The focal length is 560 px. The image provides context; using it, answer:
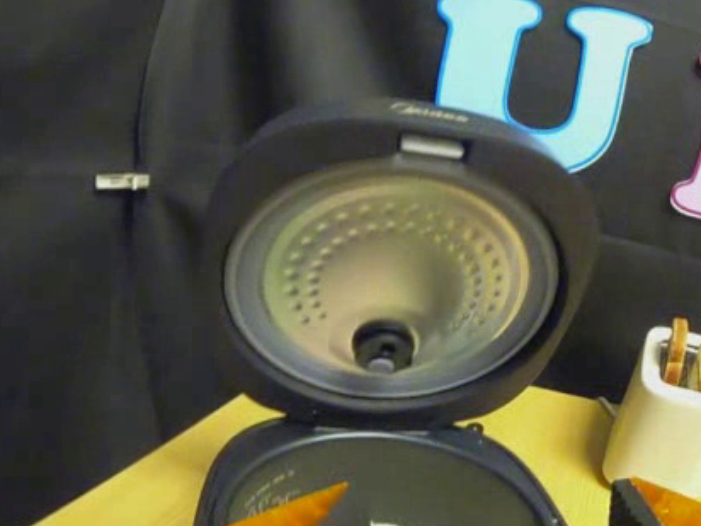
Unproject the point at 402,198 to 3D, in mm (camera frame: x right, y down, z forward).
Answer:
(28, -41, 298)

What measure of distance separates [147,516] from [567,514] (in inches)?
17.12

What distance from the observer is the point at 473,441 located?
1.280 feet

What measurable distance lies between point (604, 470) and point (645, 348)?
0.180 metres

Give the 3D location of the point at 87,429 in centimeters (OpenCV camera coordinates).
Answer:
(-53.7, 36.1, 93.7)

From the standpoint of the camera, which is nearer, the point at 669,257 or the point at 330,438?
the point at 330,438

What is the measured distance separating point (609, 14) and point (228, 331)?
2.506ft

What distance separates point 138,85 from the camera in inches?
35.90

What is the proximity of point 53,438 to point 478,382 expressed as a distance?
85.4 centimetres

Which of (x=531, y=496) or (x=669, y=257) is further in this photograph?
(x=669, y=257)

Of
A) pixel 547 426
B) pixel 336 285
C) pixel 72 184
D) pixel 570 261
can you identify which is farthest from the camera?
pixel 72 184

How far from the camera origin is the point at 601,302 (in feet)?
2.564

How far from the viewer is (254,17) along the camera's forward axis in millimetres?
899

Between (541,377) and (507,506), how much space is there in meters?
0.546

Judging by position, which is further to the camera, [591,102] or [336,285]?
[591,102]

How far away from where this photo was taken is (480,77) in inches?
31.40

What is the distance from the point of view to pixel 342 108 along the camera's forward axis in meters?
0.267

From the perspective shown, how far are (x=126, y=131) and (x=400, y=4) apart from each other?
0.550 metres

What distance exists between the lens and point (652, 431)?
492 millimetres

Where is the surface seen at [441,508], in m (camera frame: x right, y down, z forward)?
(0.060, 0.220, 0.386)

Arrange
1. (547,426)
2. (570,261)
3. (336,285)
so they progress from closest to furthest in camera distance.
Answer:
1. (570,261)
2. (336,285)
3. (547,426)

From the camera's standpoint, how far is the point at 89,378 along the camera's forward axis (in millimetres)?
937

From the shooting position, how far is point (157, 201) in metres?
0.986
